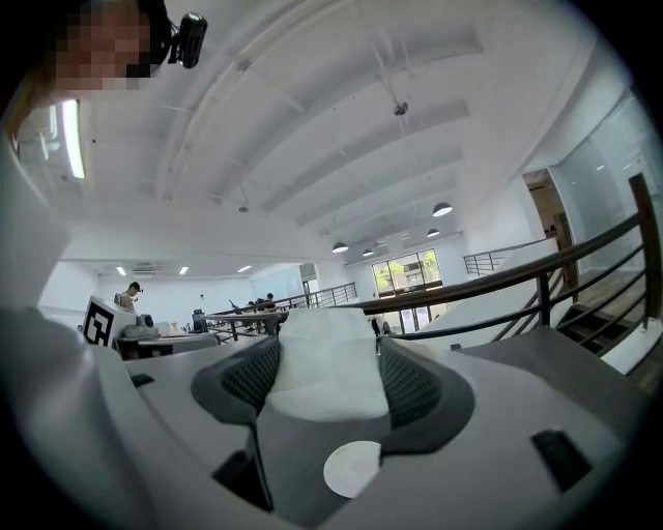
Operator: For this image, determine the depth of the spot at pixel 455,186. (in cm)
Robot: Around 444 cm
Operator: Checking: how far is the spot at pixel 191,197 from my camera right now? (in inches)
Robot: Around 111 in
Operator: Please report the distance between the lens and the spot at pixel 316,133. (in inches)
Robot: Around 96 in
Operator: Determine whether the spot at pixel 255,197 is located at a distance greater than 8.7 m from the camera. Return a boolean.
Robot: False
